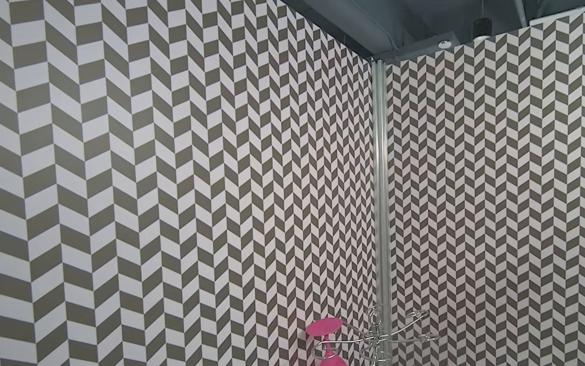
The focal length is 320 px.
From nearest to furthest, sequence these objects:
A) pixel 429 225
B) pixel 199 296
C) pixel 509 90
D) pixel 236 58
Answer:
pixel 199 296
pixel 236 58
pixel 509 90
pixel 429 225

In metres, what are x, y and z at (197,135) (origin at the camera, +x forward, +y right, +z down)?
(0.519, -0.132, -0.061)

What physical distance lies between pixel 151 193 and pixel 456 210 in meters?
0.659

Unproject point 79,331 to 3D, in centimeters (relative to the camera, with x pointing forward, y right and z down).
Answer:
(40.0, -23.1, 15.7)

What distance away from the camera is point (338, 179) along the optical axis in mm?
768

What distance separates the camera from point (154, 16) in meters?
0.491

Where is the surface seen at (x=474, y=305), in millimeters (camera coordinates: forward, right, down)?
(705, 452, 285)

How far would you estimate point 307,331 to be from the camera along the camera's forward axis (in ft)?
2.031

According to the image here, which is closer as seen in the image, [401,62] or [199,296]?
[199,296]

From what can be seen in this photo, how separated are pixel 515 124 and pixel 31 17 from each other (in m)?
0.809

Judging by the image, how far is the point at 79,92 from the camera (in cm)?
42.4

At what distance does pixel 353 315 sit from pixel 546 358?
45.2cm

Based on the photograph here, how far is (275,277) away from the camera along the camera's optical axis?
60.8 cm

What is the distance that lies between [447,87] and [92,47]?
71.0cm

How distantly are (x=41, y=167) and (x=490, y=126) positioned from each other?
0.794 metres

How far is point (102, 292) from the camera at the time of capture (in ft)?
1.376

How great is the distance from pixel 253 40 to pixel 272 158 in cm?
19.3

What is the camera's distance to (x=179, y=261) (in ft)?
1.591

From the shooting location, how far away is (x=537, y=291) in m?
0.613

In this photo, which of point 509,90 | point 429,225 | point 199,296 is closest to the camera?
point 199,296

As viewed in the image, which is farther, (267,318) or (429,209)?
(429,209)

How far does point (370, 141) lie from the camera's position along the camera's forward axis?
89.2cm

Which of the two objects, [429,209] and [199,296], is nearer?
[199,296]
